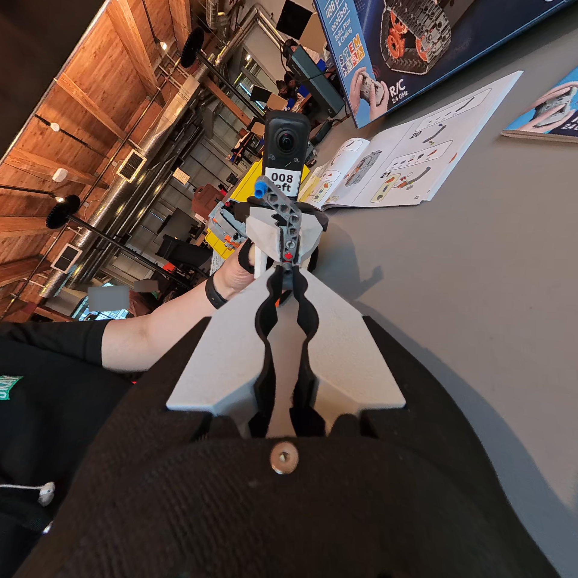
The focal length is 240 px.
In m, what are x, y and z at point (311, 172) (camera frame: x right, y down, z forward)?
(0.052, -0.269, 0.559)

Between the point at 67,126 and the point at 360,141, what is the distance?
19.878 ft

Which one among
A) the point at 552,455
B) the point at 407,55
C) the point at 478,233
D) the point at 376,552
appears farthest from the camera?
the point at 407,55

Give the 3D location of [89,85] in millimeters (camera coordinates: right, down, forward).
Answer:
(-3328, -3393, 4046)

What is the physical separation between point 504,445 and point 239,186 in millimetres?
545

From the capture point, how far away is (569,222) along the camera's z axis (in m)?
0.109

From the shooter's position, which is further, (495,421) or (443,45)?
(443,45)

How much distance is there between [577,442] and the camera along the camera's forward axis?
0.075 m

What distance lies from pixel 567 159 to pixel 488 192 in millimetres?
33

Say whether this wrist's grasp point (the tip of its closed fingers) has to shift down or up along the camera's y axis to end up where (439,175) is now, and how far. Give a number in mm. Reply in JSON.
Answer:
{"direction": "up", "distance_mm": 77}

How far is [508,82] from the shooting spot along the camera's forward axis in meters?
0.189

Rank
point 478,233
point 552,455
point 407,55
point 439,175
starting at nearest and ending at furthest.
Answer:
1. point 552,455
2. point 478,233
3. point 439,175
4. point 407,55

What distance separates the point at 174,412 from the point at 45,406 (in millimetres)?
360

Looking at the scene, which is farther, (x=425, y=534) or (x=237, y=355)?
(x=237, y=355)

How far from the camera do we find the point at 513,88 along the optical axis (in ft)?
0.610

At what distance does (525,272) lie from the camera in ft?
0.365

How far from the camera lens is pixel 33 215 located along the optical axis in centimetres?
488.7

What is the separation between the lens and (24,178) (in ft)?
13.437

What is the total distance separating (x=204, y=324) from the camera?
0.091 metres

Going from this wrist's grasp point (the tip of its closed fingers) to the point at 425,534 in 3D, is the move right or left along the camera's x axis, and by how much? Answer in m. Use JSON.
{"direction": "right", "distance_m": 0.025}

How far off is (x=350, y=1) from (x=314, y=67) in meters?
0.447

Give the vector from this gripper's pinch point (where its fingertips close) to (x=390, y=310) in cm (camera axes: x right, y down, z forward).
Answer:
(6.9, 2.7, 0.7)

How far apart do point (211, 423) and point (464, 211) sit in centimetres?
18.4

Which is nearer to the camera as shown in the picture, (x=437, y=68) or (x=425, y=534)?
(x=425, y=534)

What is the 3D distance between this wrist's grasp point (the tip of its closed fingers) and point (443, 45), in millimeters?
265

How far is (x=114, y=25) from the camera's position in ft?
12.094

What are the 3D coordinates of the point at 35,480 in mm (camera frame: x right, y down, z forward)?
(-254, 191, 243)
